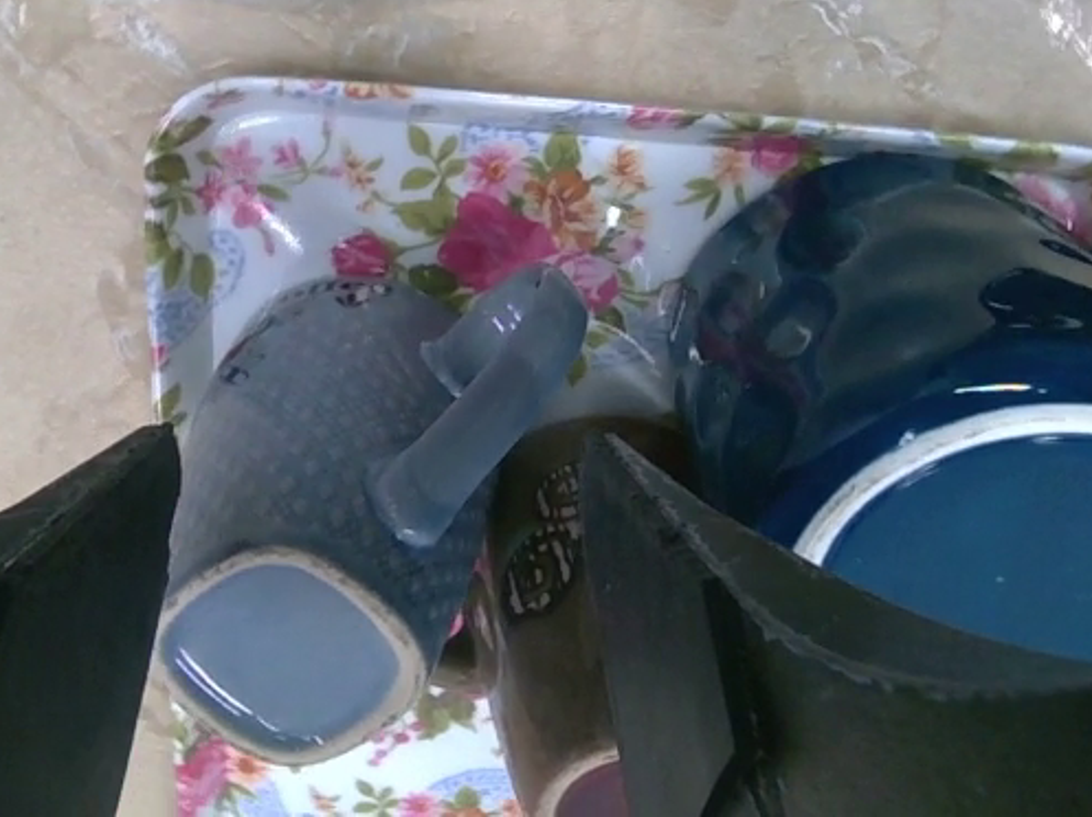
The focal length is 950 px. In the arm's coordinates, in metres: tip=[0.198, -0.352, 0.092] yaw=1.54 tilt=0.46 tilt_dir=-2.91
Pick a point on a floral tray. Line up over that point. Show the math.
Floral tray: at (315, 178)
Going straight down, the gripper lands at: (415, 332)
Gap right in the picture ≈ -0.027 m
Gap up in the picture ≈ 0.021 m
Picture right, in the arm's axes = (cos(yaw), sin(yaw)) = (cos(1.54), sin(1.54)) = (0.031, 1.000)
Picture up, in the arm's axes = (-sin(yaw), cos(yaw)) = (-1.000, 0.031)
Move = gap right * picture right + gap up * picture up = -0.027 * (0.031, 1.000) + 0.021 * (-1.000, 0.031) = (-0.022, -0.026) m
New position = tip + move = (0.198, -0.352) + (-0.022, -0.026) = (0.176, -0.378) m
Length of the move = sqrt((-0.022)^2 + (-0.026)^2) = 0.034 m
Lined up to begin with (within 0.02 m)? 0.034 >= 0.02, so no
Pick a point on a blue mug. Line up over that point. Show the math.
Blue mug: at (974, 431)
Going straight down, the gripper lands at: (415, 332)
Gap right in the picture ≈ 0.084 m
Gap up in the picture ≈ 0.015 m, ignoring height (the point only appears below the landing spot because of the viewpoint)
Picture right, in the arm's axes = (cos(yaw), sin(yaw)) = (cos(1.54), sin(1.54)) = (0.031, 1.000)
Picture up, in the arm's axes = (-sin(yaw), cos(yaw)) = (-1.000, 0.031)
Move = gap right * picture right + gap up * picture up = 0.084 * (0.031, 1.000) + 0.015 * (-1.000, 0.031) = (-0.012, 0.084) m
New position = tip + move = (0.198, -0.352) + (-0.012, 0.084) = (0.186, -0.268) m
Length of the move = sqrt((-0.012)^2 + 0.084^2) = 0.085 m
Lined up to begin with (within 0.02 m)? 0.085 >= 0.02, so no
